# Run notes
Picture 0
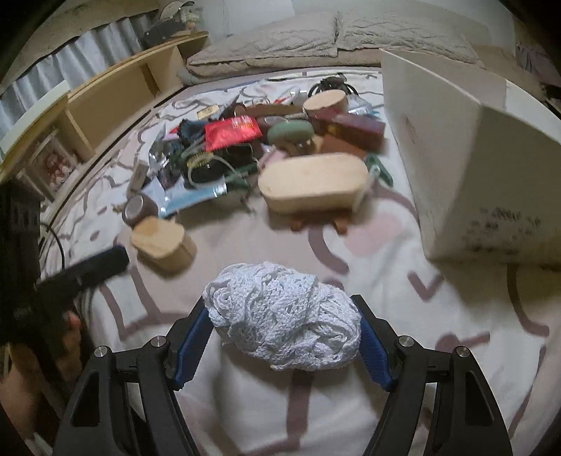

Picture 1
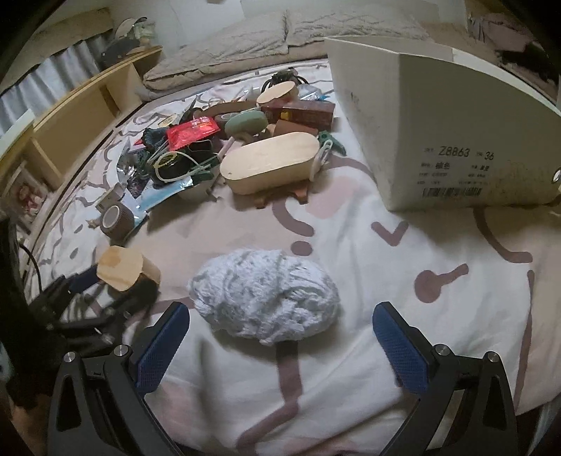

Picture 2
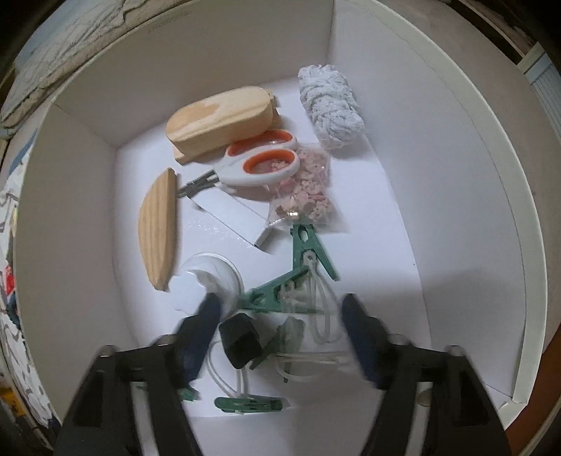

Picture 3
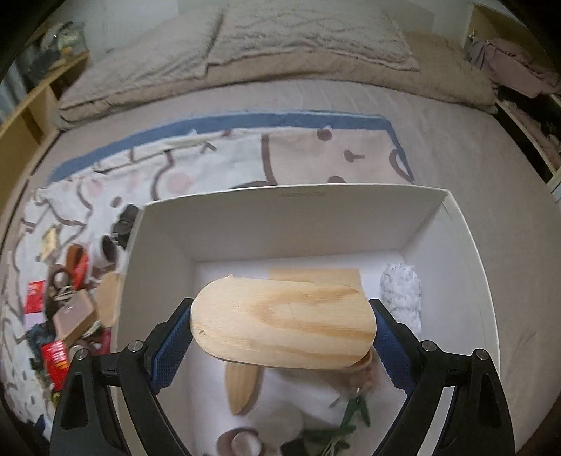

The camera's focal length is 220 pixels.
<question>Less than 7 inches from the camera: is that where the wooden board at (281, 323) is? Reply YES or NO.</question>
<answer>YES.</answer>
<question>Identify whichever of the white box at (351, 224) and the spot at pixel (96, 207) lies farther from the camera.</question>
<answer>As for the white box at (351, 224) and the spot at pixel (96, 207), the farther away is the spot at pixel (96, 207).</answer>
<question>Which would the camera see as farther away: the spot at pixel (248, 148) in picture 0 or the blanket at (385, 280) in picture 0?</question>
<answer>As for the spot at pixel (248, 148) in picture 0 and the blanket at (385, 280) in picture 0, the farther away is the spot at pixel (248, 148) in picture 0.</answer>
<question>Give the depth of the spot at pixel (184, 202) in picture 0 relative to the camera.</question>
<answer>The estimated depth of the spot at pixel (184, 202) in picture 0 from the camera is 7.6 inches.</answer>
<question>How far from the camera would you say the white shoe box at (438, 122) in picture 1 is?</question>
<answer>Along the camera's viewing axis, the white shoe box at (438, 122) in picture 1 is 3.4 inches out.</answer>
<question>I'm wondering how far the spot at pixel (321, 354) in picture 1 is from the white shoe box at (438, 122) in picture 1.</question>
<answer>Straight-line distance, the white shoe box at (438, 122) in picture 1 to the spot at pixel (321, 354) in picture 1: 5.7 inches.</answer>
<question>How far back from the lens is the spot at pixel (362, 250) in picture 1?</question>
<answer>The spot at pixel (362, 250) in picture 1 lies at roughly 5.3 inches from the camera.</answer>
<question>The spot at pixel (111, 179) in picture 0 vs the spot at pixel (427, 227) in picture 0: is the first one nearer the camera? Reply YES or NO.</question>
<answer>NO.</answer>
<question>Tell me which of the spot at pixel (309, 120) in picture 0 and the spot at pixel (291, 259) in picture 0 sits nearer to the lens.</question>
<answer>Between the spot at pixel (309, 120) in picture 0 and the spot at pixel (291, 259) in picture 0, the lens is nearest to the spot at pixel (291, 259) in picture 0.</answer>
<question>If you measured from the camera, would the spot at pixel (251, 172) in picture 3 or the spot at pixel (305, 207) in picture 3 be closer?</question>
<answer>Comparing the spot at pixel (251, 172) in picture 3 and the spot at pixel (305, 207) in picture 3, the smaller distance from the camera belongs to the spot at pixel (305, 207) in picture 3.</answer>
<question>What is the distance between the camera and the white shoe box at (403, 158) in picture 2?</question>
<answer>The white shoe box at (403, 158) in picture 2 is at a depth of 4.9 inches.</answer>
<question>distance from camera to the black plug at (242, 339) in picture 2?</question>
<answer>The range from the camera to the black plug at (242, 339) in picture 2 is 4.9 inches.</answer>
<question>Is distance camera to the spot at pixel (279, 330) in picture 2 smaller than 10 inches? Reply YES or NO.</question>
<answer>YES.</answer>
